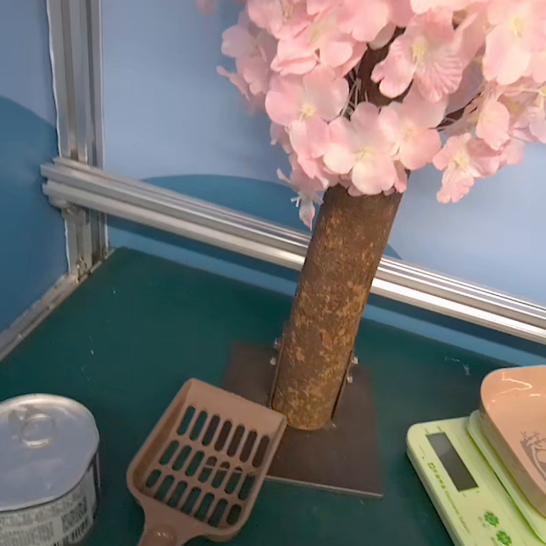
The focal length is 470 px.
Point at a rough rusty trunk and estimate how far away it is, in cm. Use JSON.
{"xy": [355, 219], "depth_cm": 29.0}
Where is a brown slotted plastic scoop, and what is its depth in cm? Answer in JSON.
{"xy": [199, 468], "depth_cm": 33.3}
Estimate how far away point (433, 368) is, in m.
0.489
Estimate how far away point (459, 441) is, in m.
0.389
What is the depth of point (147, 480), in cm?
32.0
